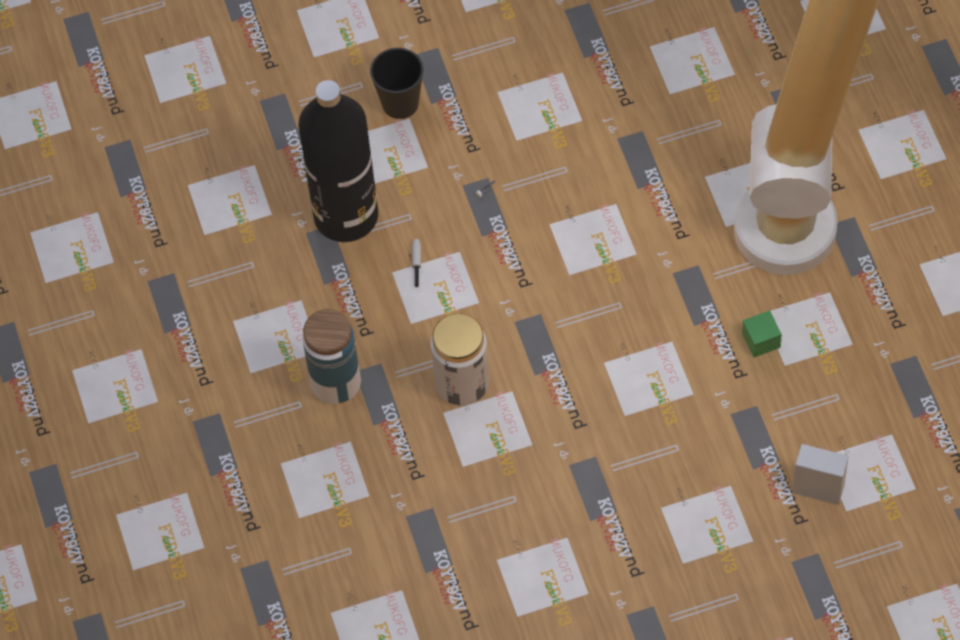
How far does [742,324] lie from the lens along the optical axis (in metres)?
4.275

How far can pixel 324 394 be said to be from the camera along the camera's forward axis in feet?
13.934

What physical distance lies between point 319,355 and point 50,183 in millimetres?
529

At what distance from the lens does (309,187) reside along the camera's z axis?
430.8 centimetres

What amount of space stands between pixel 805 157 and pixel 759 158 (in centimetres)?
7.5

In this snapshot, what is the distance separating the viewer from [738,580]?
413.4cm

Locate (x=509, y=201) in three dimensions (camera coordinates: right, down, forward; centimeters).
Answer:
(4.0, -15.9, 440.6)

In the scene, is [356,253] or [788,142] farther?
[356,253]

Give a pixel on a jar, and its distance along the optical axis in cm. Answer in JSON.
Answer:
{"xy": [331, 356], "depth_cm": 415.5}

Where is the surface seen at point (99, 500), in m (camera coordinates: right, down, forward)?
(-0.489, 0.232, 4.220)

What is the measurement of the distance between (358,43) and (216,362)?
0.523 meters

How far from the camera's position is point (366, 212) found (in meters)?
4.342

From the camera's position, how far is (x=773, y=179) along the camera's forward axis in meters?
4.142

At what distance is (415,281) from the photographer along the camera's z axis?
14.249 ft

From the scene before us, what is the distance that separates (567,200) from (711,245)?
0.669ft

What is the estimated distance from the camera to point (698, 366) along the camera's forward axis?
168.43 inches

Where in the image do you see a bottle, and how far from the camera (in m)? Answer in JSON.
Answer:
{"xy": [338, 165], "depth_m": 4.210}

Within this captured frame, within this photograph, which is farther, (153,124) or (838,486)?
(153,124)
